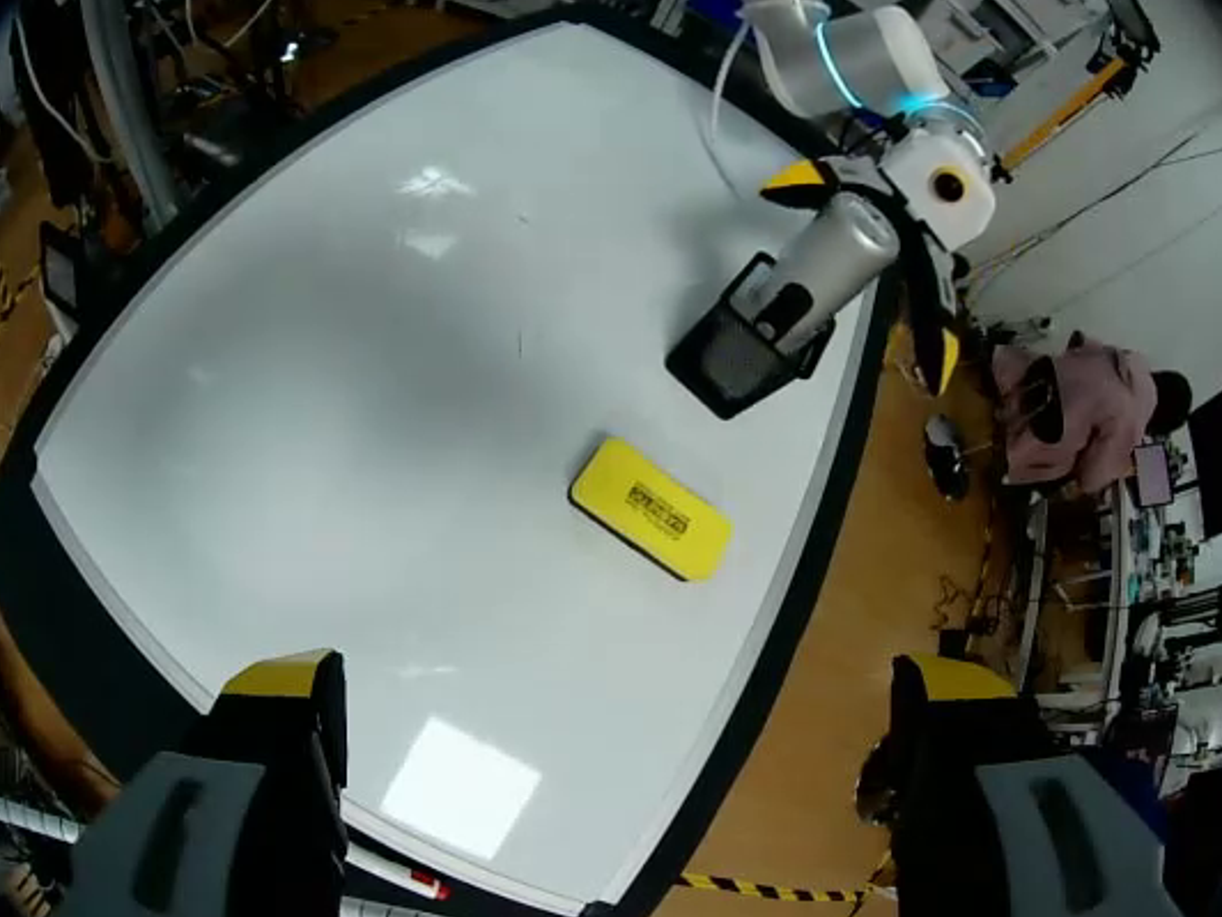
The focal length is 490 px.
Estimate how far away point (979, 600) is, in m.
1.559
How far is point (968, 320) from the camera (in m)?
2.103
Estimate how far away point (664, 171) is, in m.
0.457
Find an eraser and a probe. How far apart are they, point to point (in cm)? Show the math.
Eraser: at (653, 506), depth ≈ 31.3 cm
Probe: at (821, 279), depth ≈ 26.1 cm
Offset across the image ≈ 17.2 cm
Depth offset = 31.3 - 26.1 = 5.2 cm
Straight-line distance = √(offset across the image² + depth offset²) = √(17.2² + 5.2²) = 18.0 cm
